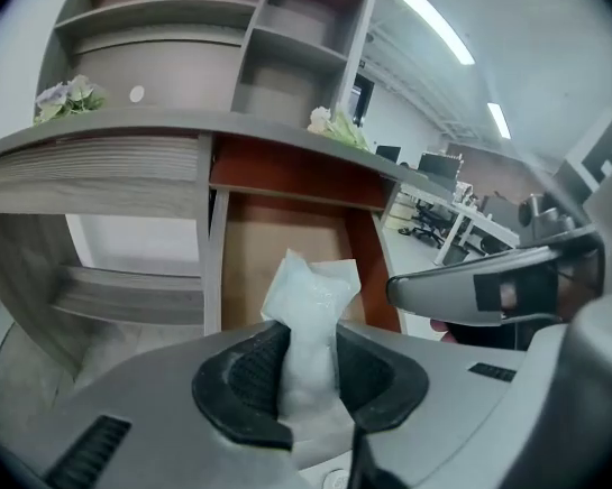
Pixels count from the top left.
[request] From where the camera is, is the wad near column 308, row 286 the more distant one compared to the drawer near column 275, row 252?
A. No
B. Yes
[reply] A. No
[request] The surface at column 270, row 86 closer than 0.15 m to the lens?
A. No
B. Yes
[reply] A. No
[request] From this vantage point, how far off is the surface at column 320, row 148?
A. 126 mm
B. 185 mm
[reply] A. 126 mm
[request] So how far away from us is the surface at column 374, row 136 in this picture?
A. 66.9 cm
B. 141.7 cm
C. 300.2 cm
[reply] C. 300.2 cm
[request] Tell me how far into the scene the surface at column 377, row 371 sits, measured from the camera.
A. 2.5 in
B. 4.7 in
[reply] A. 2.5 in
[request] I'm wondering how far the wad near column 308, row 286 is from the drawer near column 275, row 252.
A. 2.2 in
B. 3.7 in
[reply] B. 3.7 in
